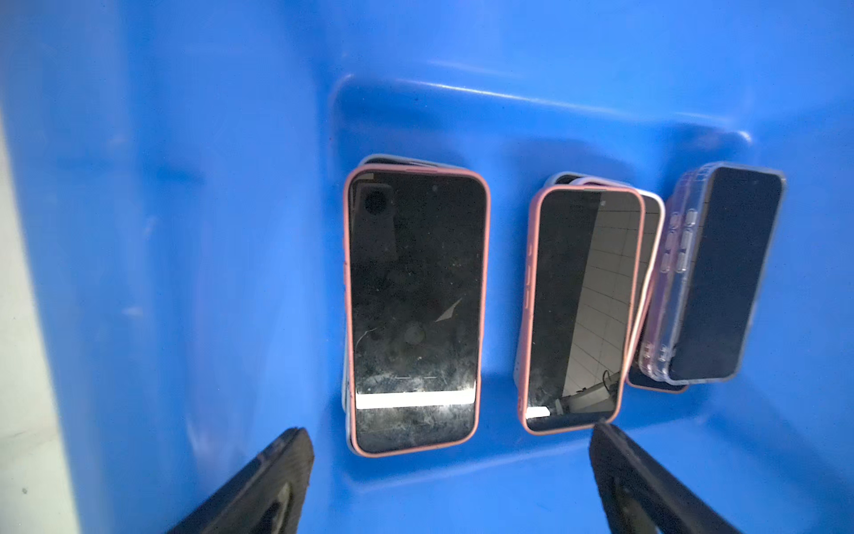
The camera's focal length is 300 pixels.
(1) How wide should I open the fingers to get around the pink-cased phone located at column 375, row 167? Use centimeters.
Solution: About 7.3 cm.
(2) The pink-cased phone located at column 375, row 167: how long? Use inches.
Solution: Best guess, 5.8 in.
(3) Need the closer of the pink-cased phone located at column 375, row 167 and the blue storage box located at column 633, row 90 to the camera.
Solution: The closer one is the pink-cased phone.
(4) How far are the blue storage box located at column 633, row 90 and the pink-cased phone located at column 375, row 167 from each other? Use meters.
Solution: It comes to 0.181 m.
